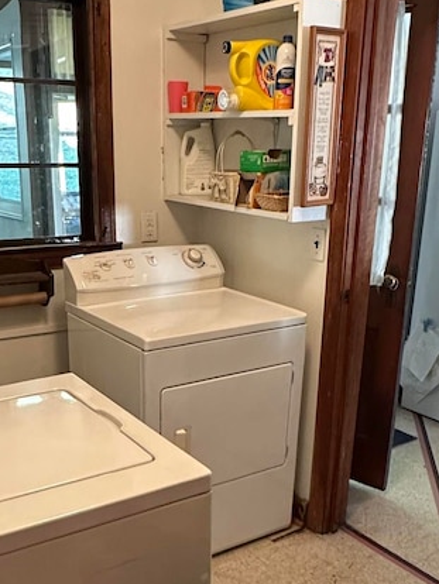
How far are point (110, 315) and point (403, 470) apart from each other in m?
1.74

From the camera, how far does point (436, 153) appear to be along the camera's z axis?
3976mm

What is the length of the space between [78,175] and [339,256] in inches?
46.7

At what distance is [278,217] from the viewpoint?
243 cm

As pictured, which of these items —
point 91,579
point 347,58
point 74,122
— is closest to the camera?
point 91,579

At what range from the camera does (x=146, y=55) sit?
2.93m

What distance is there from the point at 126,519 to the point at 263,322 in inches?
52.9

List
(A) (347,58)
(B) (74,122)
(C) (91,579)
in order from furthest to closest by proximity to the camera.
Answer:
(B) (74,122), (A) (347,58), (C) (91,579)

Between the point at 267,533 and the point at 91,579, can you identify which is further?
the point at 267,533

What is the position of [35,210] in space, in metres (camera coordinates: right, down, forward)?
(-0.79, -0.34, 2.88)

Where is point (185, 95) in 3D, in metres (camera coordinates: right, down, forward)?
(-0.15, -0.81, 2.95)

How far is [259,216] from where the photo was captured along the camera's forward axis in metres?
2.62

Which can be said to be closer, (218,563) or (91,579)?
(91,579)

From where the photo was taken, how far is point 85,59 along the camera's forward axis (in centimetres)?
284

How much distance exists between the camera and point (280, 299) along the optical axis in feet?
9.17

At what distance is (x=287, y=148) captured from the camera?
8.76 feet

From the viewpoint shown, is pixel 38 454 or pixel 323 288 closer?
pixel 38 454

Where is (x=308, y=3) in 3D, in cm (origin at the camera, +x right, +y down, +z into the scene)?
(27, -90, 229)

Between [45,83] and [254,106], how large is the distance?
89cm

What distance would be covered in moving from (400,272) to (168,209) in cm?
105

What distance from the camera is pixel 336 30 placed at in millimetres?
2360

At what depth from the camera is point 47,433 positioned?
1423 millimetres

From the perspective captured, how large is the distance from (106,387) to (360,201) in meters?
1.13
